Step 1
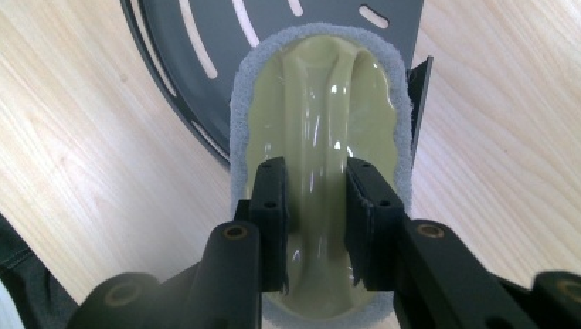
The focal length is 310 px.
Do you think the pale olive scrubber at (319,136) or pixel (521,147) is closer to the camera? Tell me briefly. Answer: Going with the pale olive scrubber at (319,136).
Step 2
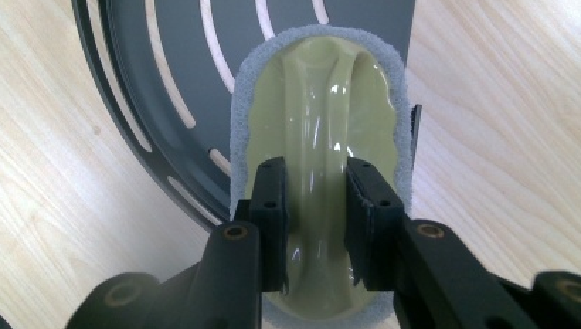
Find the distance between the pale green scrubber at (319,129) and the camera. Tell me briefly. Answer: Around 0.096 meters.
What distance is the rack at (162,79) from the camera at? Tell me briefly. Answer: About 0.223 meters from the camera.
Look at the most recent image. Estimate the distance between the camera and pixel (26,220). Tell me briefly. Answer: 0.228 meters, roughly.
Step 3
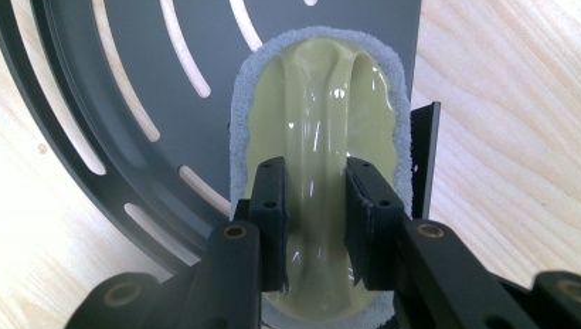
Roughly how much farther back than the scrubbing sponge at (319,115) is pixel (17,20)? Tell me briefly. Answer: Around 0.090 meters deeper.
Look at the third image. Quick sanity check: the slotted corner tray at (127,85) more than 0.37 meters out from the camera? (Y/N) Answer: N
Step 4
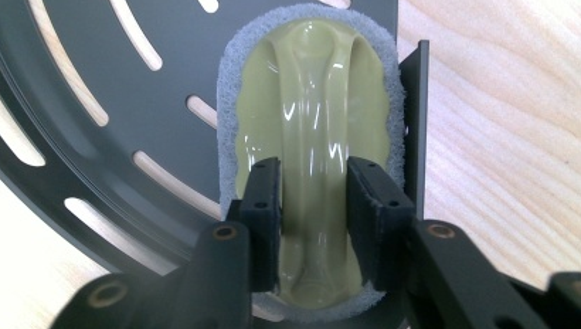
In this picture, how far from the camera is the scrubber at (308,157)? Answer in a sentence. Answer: The camera is 0.095 meters from the scrubber at (308,157).
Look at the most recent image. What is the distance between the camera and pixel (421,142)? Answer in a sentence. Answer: It's 0.117 meters away.
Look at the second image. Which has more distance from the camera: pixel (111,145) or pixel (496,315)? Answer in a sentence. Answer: That would be pixel (111,145).
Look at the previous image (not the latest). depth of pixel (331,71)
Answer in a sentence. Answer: It's about 0.098 meters away.
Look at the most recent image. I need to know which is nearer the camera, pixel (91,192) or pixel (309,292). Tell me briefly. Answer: Looks like pixel (309,292).
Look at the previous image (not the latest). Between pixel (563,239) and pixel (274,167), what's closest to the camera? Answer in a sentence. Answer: That's pixel (274,167).
